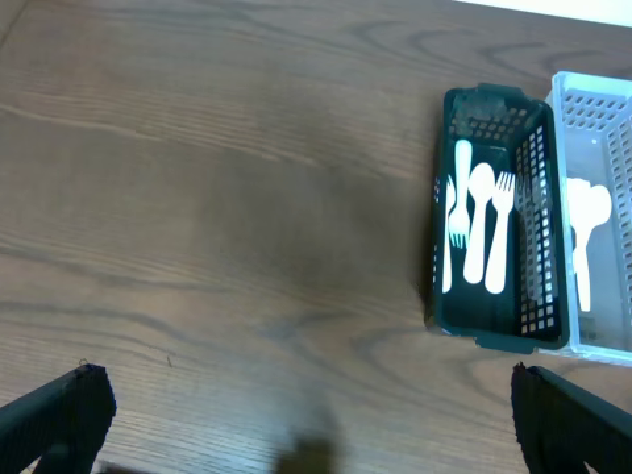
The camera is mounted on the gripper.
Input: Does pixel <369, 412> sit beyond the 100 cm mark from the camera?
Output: No.
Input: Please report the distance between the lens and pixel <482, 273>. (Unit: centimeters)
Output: Roughly 50.8 cm.
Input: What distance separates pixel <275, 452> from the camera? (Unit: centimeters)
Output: Roughly 43.5 cm.
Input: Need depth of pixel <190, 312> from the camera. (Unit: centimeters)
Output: Roughly 48.4 cm.
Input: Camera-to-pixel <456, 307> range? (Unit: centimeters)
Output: Roughly 49.4 cm.
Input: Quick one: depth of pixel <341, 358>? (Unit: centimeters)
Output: Roughly 47.2 cm.
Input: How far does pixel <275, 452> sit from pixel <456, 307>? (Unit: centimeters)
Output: Roughly 25.2 cm.
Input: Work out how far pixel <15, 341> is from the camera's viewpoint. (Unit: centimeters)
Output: Roughly 46.4 cm.
